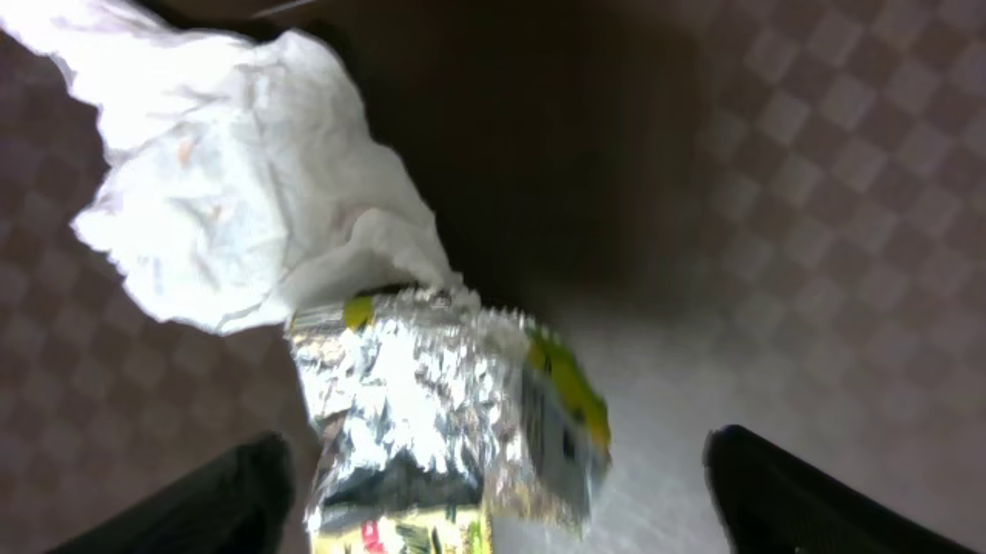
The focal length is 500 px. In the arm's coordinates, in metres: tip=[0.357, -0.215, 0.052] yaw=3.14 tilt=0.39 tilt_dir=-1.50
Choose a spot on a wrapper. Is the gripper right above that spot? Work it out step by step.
Wrapper: at (456, 410)
Where the gripper would land: (492, 454)
Gap right in the picture ≈ -0.006 m
Gap up in the picture ≈ 0.009 m
Picture right, in the arm's axes = (cos(yaw), sin(yaw)) = (cos(3.14), sin(3.14)) = (-1.000, 0.002)
Picture up, in the arm's axes = (-sin(yaw), cos(yaw)) = (-0.002, -1.000)
Move = gap right * picture right + gap up * picture up = -0.006 * (-1.000, 0.002) + 0.009 * (-0.002, -1.000) = (0.006, -0.009) m
Target = tip + move = (0.357, -0.215) + (0.006, -0.009) = (0.363, -0.224) m
Length of the move = sqrt(0.006^2 + (-0.009)^2) = 0.011 m
Lined up (within 0.02 m)? 0.011 < 0.02, so yes
